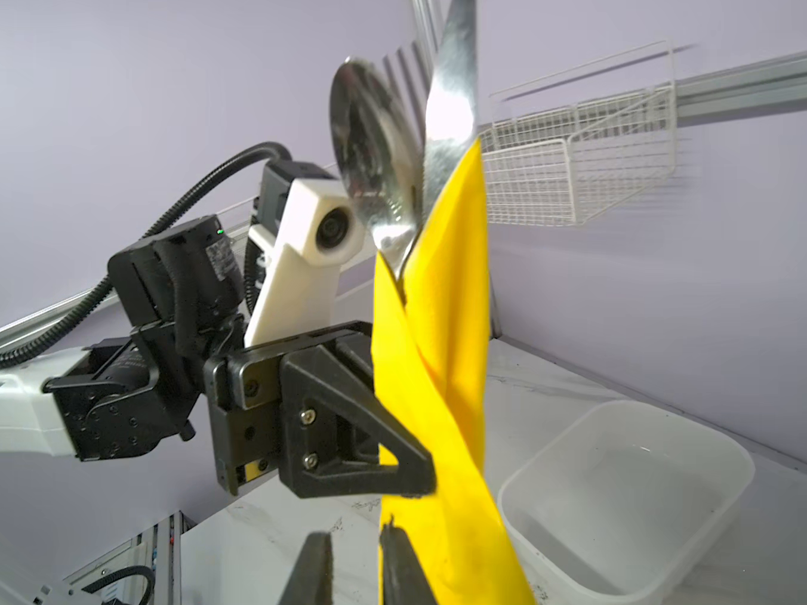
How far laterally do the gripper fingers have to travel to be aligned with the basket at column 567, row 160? 0.207 m right, approximately.
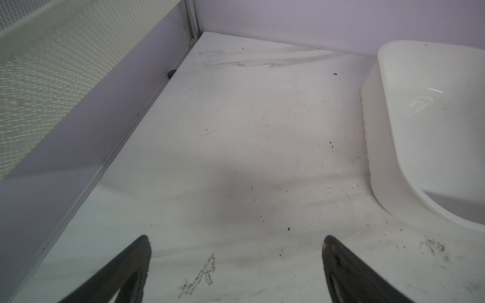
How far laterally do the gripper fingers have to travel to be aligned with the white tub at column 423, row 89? 0.305 m right, approximately.
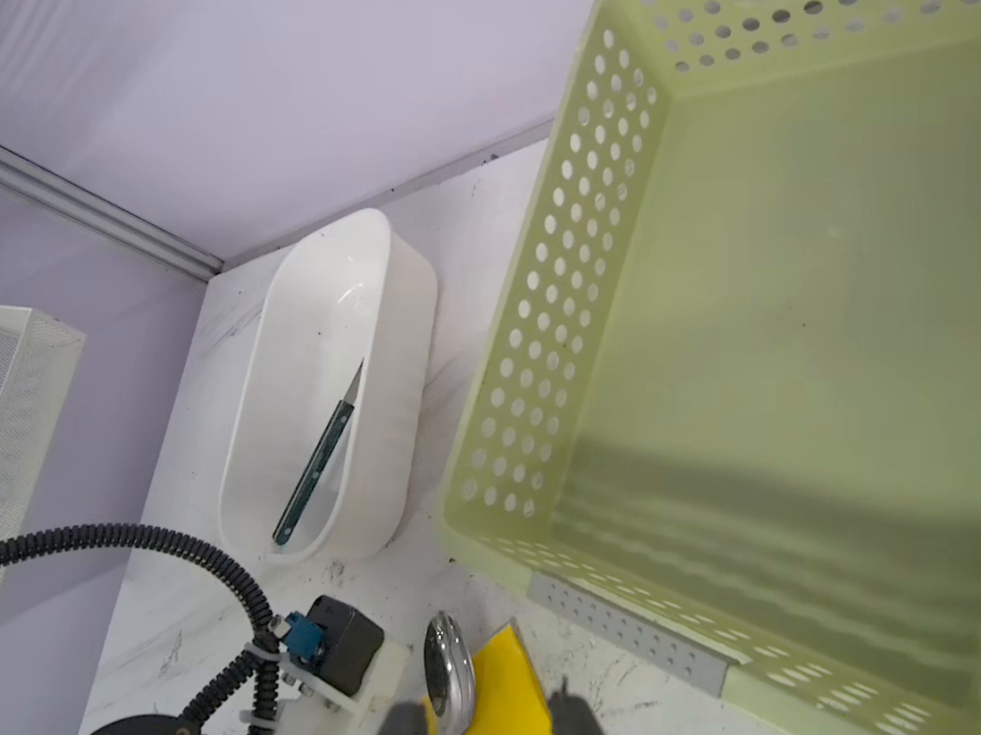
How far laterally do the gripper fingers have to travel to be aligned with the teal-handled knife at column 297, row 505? 0.137 m left, approximately.
